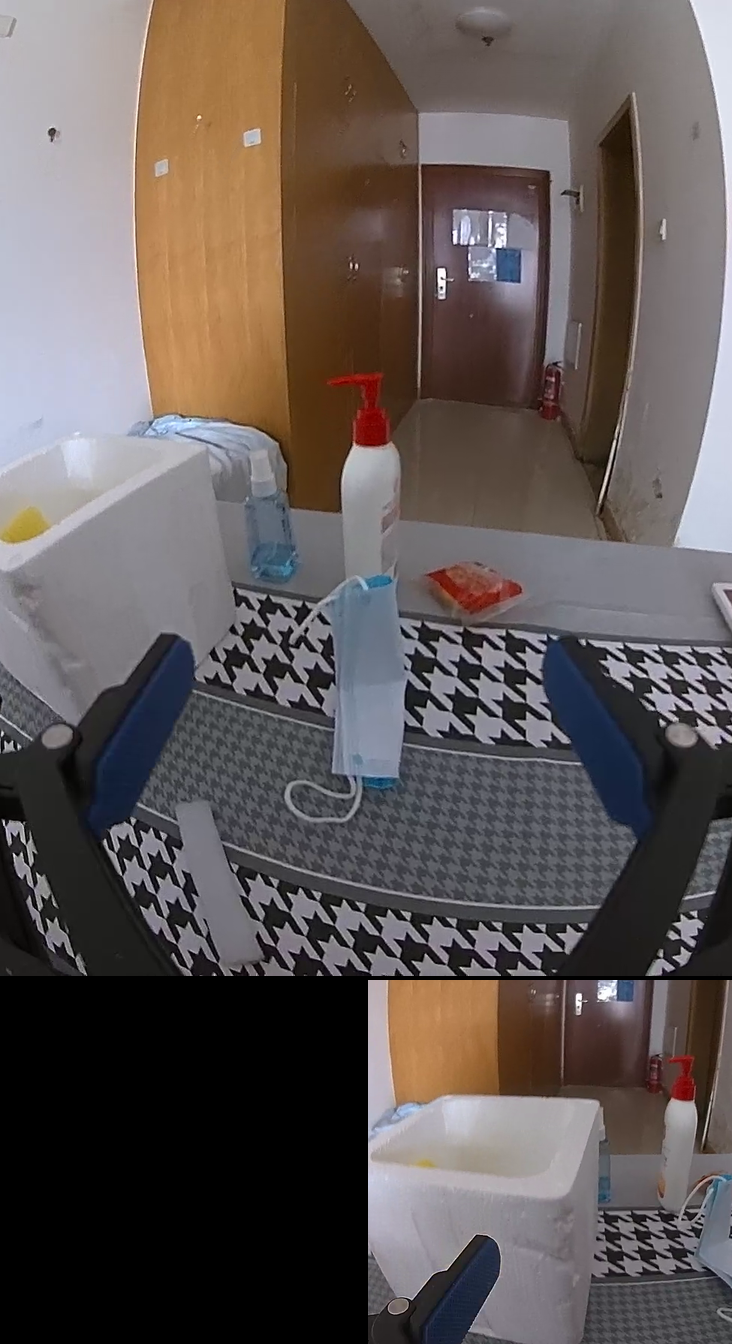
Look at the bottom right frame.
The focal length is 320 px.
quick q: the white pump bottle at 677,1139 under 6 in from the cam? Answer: no
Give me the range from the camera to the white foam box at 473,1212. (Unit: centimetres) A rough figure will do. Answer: 18 cm
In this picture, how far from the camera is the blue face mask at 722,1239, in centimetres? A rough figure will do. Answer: 32 cm
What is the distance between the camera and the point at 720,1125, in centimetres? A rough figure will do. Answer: 184 cm
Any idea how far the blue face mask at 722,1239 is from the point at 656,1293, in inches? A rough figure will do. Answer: 4 in
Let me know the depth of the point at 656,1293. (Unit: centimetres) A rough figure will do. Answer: 28 cm
